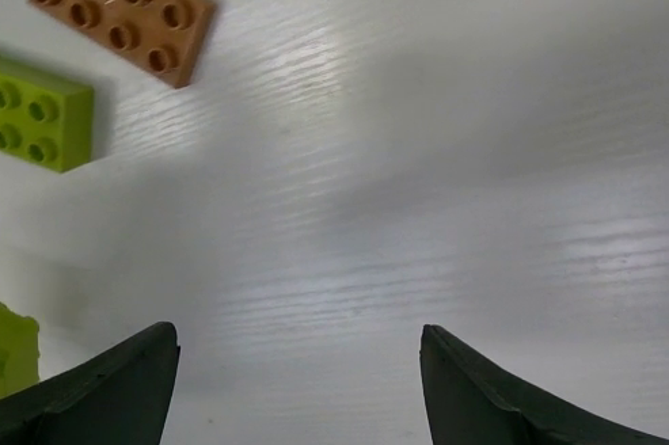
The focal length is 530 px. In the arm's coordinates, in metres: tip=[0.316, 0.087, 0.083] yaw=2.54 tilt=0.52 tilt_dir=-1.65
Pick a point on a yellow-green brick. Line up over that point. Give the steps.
Yellow-green brick: pixel (21, 109)
Where the gripper would land: (352, 246)
Offset right in the picture: about -0.124 m
Offset up in the picture: about 0.052 m
Picture right, in the arm's axes = (cos(yaw), sin(yaw)) = (cos(2.54), sin(2.54)) = (-0.824, 0.566)
Picture up, in the arm's axes = (-sin(yaw), cos(yaw)) = (-0.566, -0.824)
Move = offset right * picture right + offset up * picture up = -0.124 * (-0.824, 0.566) + 0.052 * (-0.566, -0.824) = (0.073, -0.113) m
Target = tip + move = (0.316, 0.087) + (0.073, -0.113) = (0.389, -0.026) m
Length of the move = sqrt(0.073^2 + (-0.113)^2) = 0.135 m
Lined up already (within 0.02 m)? 0.135 >= 0.02, so no
